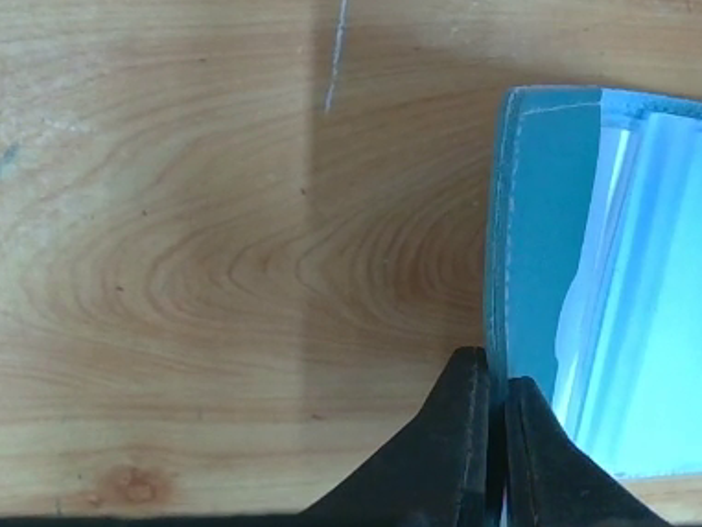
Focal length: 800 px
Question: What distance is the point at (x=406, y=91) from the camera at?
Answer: 16.9 centimeters.

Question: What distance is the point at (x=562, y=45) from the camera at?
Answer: 17.2 centimeters.

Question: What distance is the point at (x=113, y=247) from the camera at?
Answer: 16.9 centimeters.

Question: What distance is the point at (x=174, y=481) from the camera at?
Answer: 18.9 centimeters.

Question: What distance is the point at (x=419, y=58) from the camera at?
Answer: 16.8 centimeters.

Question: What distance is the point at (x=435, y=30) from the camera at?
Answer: 16.6 centimeters.

